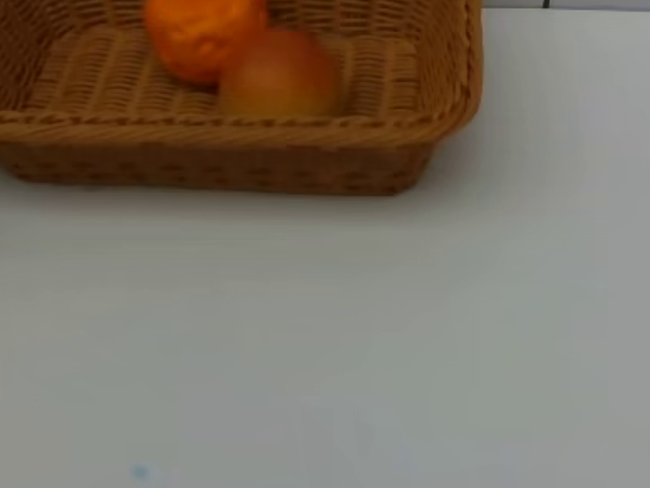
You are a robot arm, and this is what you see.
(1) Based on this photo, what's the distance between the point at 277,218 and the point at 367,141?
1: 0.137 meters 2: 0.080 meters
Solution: 2
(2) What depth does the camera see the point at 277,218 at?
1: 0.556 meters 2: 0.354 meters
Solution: 1
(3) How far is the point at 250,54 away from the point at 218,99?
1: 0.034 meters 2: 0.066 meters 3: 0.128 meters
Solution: 1
